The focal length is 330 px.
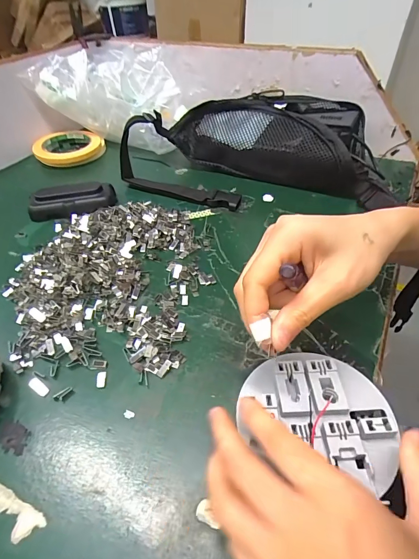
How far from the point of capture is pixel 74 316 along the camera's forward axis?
30.6 cm

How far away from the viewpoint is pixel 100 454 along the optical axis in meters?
0.225

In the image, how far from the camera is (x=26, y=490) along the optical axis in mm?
210

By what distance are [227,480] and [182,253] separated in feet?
0.797

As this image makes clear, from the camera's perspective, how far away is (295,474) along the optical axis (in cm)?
15.5

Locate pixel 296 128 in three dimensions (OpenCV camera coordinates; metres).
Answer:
(0.110, -0.192, 0.425)

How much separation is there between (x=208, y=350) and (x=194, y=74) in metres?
0.442

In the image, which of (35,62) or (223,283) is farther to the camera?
(35,62)

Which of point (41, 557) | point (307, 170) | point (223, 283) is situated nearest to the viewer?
point (41, 557)

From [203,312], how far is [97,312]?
0.099 metres

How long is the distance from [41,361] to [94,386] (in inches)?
2.12

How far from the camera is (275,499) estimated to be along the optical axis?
0.502 ft

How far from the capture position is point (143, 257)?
0.368 metres

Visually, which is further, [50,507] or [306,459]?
[50,507]

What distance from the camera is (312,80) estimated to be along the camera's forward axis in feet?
1.582

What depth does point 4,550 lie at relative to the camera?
0.621ft

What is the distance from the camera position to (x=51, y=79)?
521 mm

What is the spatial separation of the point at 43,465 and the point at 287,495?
0.163 meters

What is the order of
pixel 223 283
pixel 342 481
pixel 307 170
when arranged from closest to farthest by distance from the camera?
pixel 342 481, pixel 223 283, pixel 307 170

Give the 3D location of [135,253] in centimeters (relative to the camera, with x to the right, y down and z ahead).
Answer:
(-8.1, -2.9, 36.9)

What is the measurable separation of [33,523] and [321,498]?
0.170m

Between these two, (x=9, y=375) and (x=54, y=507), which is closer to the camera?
(x=54, y=507)

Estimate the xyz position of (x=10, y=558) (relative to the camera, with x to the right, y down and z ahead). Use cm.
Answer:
(-11.1, 15.5, 18.6)
